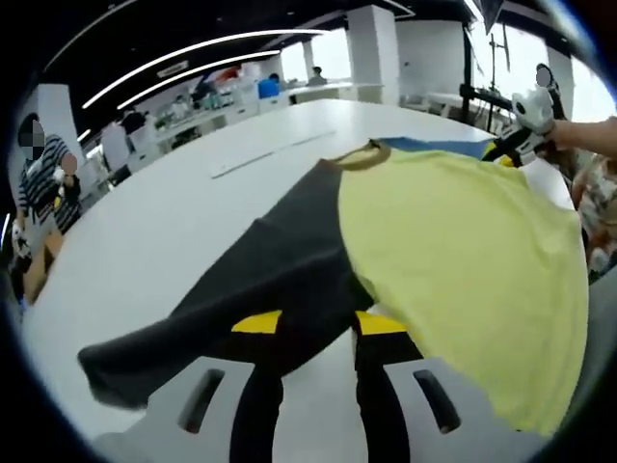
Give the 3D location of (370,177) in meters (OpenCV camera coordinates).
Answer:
(0.069, -0.065, 0.253)

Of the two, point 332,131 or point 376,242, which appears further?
point 332,131

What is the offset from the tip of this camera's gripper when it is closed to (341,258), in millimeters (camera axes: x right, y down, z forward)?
(22, -25, 36)

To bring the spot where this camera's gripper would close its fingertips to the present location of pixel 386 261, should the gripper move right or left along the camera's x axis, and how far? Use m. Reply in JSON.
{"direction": "right", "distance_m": 0.056}

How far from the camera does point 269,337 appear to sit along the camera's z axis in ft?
0.267

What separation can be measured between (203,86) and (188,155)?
5941 mm

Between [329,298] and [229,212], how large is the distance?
0.168 meters

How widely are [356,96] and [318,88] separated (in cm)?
63.3

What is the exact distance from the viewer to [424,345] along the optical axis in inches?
3.83

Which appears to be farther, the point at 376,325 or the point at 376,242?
the point at 376,242

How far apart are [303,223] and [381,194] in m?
0.094

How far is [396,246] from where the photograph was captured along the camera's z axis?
0.161 m

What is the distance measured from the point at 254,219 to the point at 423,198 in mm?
191

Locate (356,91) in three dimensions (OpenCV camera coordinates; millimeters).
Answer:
(605, -2104, 2627)

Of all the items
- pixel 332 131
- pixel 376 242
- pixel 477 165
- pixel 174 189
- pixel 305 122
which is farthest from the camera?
pixel 305 122

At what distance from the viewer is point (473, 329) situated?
0.094m

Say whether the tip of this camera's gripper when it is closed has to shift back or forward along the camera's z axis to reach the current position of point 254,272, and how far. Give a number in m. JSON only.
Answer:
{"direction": "forward", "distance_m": 0.034}

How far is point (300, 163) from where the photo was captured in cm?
31.7

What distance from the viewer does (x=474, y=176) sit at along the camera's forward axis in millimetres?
235

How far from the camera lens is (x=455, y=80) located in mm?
2686

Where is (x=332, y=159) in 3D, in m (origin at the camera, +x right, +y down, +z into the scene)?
(0.023, -0.104, 0.303)

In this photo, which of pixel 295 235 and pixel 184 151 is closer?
pixel 295 235

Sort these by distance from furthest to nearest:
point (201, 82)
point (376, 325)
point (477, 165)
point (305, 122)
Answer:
point (201, 82) → point (305, 122) → point (477, 165) → point (376, 325)

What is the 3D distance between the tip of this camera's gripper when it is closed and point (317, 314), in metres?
0.008

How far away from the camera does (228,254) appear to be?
0.181m

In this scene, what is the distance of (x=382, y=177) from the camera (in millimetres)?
248

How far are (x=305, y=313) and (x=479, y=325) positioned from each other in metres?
0.124
